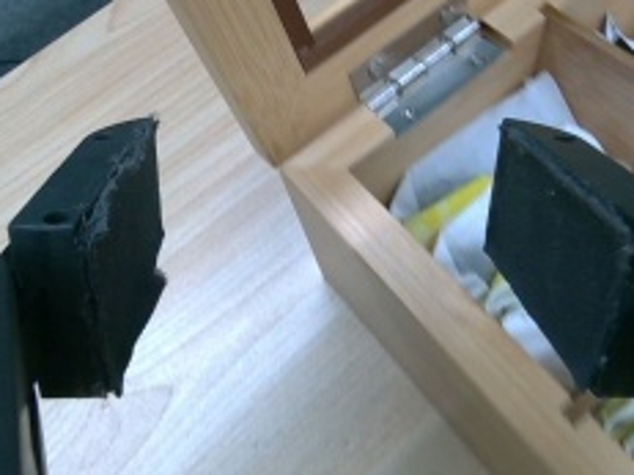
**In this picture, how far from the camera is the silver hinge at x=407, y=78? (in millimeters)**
151

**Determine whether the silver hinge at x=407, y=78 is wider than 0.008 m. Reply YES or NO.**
YES.

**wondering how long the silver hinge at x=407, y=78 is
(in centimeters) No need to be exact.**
4

